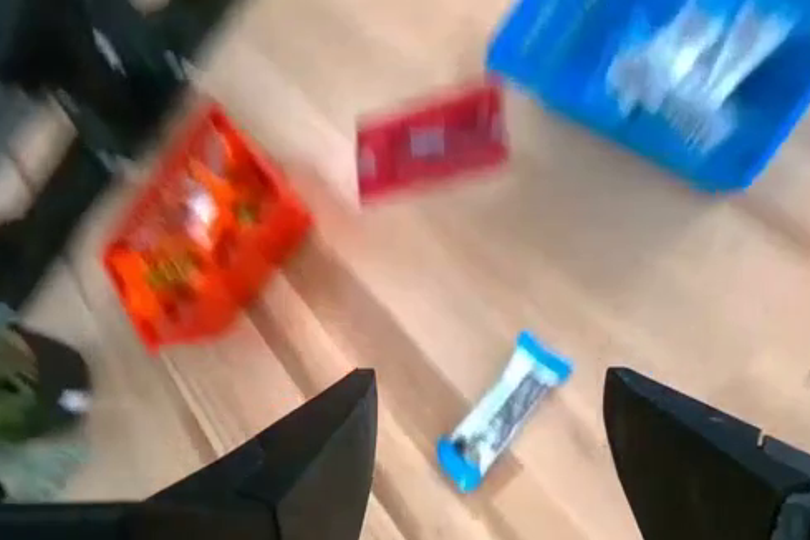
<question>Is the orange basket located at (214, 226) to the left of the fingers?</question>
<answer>yes</answer>
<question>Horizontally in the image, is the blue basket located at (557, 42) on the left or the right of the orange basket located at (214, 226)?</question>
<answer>right</answer>
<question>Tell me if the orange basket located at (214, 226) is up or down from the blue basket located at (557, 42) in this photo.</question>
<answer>down</answer>
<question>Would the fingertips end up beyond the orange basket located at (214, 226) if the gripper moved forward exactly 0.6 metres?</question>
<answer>yes</answer>
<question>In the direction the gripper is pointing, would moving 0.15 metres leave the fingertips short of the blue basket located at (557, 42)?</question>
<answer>yes</answer>
